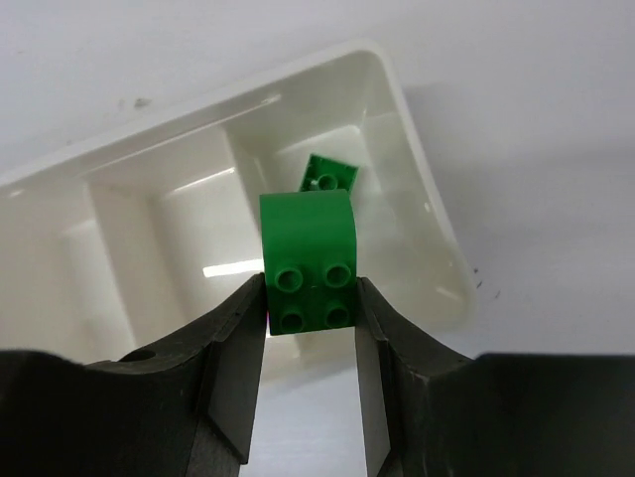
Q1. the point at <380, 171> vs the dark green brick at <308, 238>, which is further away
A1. The point at <380, 171>.

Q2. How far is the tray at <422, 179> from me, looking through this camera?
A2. 6.9 inches.

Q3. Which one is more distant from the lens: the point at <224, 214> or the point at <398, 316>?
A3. The point at <224, 214>.

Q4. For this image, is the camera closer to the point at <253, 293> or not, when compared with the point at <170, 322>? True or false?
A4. True.

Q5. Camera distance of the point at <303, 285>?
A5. 5.2 inches.

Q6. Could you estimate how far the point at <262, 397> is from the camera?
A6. 10.7 inches.

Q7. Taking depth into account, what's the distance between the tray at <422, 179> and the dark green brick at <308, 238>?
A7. 2.9 inches.

